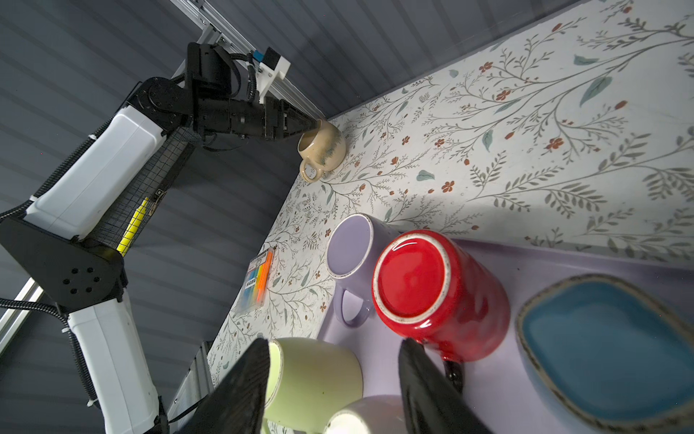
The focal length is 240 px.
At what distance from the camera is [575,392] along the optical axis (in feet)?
0.308

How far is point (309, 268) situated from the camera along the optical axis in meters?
0.465

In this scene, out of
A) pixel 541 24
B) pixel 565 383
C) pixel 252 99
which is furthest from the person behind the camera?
pixel 252 99

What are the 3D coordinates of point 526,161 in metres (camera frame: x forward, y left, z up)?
(0.255, -0.202, 0.049)

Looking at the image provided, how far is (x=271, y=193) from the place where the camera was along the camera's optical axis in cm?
77.8

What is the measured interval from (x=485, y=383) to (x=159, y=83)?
0.511 metres

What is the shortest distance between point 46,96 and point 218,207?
390 mm

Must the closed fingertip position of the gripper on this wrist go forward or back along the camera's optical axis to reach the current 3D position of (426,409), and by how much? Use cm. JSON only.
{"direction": "back", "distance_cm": 2.6}

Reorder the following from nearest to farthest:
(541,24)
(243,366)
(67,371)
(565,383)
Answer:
(243,366)
(565,383)
(541,24)
(67,371)

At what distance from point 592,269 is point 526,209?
0.070 metres

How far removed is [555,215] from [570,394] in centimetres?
17.1

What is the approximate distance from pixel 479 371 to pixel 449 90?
1.235ft

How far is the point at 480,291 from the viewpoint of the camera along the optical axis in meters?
0.179

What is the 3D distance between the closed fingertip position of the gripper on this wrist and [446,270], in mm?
112

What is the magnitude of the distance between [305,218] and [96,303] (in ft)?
1.204

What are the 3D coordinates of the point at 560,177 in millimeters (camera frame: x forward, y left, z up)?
(226, -210, 30)

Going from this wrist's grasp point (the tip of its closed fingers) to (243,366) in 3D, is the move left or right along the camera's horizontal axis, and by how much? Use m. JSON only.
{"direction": "left", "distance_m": 0.027}

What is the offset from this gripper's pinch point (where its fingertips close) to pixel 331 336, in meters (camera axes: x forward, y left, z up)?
(0.246, 0.003, -0.113)

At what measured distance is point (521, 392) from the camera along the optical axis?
0.177 metres

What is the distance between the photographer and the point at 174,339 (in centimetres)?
65.1

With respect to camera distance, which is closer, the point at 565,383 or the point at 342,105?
the point at 565,383

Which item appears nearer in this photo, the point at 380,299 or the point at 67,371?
the point at 380,299

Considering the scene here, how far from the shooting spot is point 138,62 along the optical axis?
57.9cm

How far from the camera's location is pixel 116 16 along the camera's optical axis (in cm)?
55.2

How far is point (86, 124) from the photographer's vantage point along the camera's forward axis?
53.7 centimetres

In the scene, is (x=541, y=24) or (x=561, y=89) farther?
(x=541, y=24)

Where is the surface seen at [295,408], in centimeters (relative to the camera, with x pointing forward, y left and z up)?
(22.8, 3.7, -17.2)
